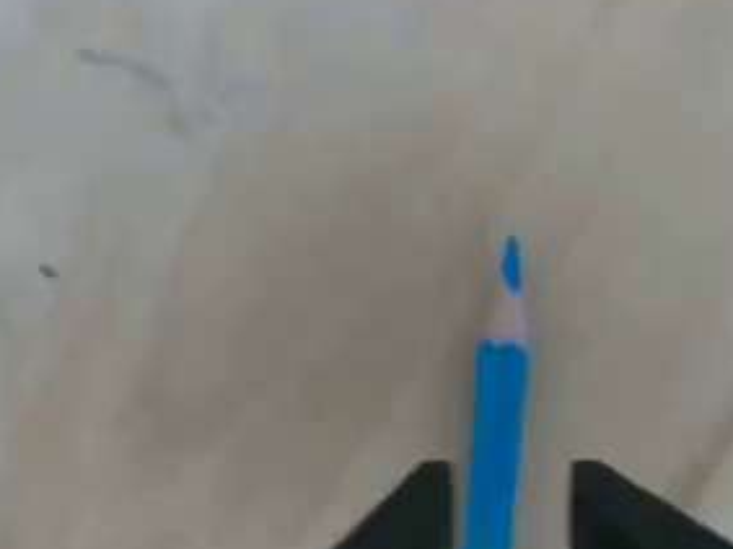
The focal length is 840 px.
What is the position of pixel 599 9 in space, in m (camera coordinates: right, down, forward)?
(0.032, -0.036, 0.117)

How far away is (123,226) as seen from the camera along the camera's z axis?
11.8 centimetres

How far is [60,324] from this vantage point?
120 millimetres

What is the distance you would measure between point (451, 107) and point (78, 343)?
2.41 inches

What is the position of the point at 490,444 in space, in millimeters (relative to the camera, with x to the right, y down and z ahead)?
(18, 25, 121)

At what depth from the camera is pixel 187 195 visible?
11.8 centimetres

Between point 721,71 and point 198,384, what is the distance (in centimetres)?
8.7

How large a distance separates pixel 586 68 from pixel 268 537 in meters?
0.082

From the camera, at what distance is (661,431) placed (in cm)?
12.4

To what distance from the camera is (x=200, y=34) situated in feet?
0.380

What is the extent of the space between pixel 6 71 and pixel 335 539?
7.9 cm

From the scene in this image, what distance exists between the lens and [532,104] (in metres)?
0.118

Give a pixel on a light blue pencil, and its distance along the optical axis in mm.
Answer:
(496, 480), 122 mm

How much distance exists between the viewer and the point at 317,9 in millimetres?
116

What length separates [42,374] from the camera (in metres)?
0.120
